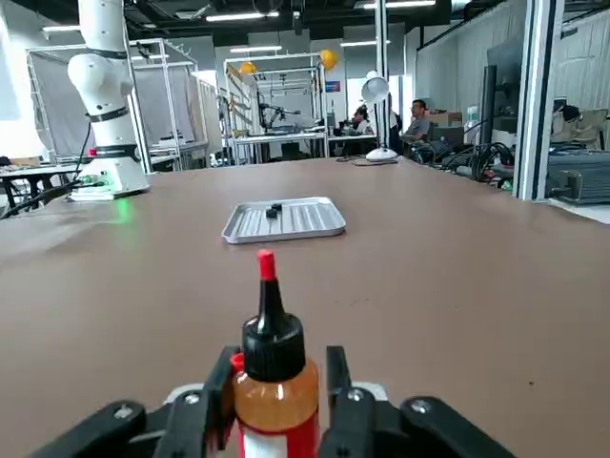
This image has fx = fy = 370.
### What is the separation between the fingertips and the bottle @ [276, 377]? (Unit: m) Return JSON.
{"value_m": 0.035}

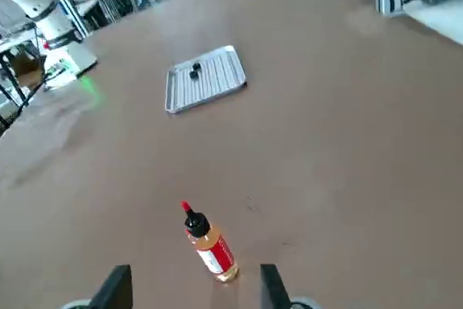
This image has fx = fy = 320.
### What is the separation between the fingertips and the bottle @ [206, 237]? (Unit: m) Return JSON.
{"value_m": 0.176}

